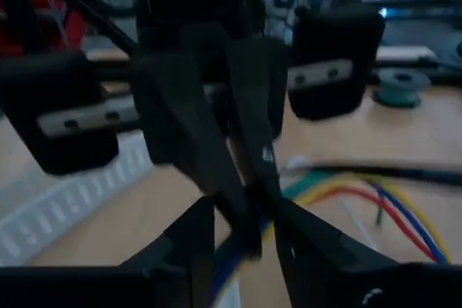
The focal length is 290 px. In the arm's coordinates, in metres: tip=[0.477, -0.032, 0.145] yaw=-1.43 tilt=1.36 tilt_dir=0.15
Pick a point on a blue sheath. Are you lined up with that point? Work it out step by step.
Blue sheath: pixel (229, 261)
Where the gripper would land if it went straight down: (240, 218)
Gap right in the image ≈ -0.005 m
Gap up in the image ≈ -0.012 m
Image right, in the arm's axes = (cos(yaw), sin(yaw)) = (cos(-1.43), sin(-1.43)) = (0.140, -0.990)
Image up, in the arm's axes = (-sin(yaw), cos(yaw)) = (0.990, 0.140)
Move = gap right × image right + gap up × image up = -0.005 × (0.140, -0.990) + (-0.012) × (0.990, 0.140) = (-0.013, 0.003) m
New position = tip + move = (0.477, -0.032) + (-0.013, 0.003) = (0.464, -0.029) m
Distance to move = √((-0.013)² + 0.003²) = 0.013 m
Lined up (within 0.02 m)? 0.013 < 0.02, so yes
